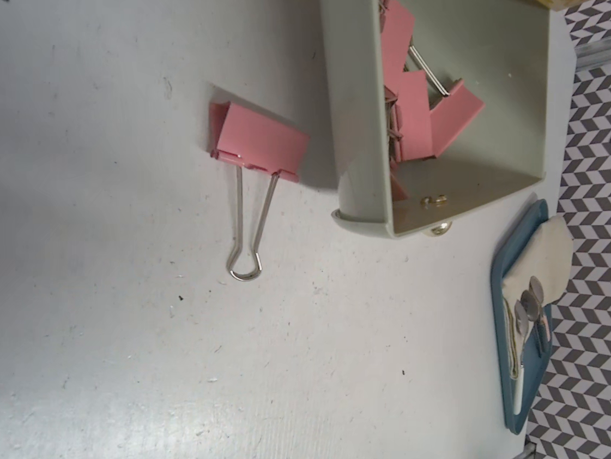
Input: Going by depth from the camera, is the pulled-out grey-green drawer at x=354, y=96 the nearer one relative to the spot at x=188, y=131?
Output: yes
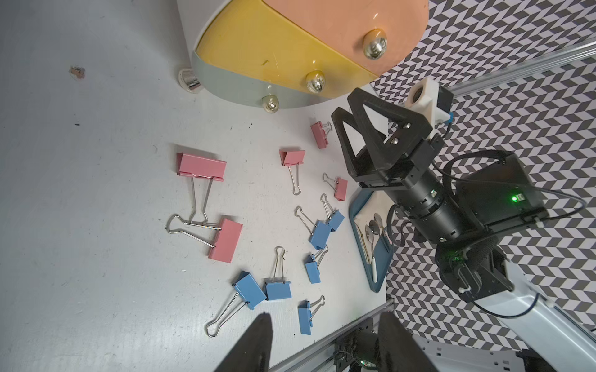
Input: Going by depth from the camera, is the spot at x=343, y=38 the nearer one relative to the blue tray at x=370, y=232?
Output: yes
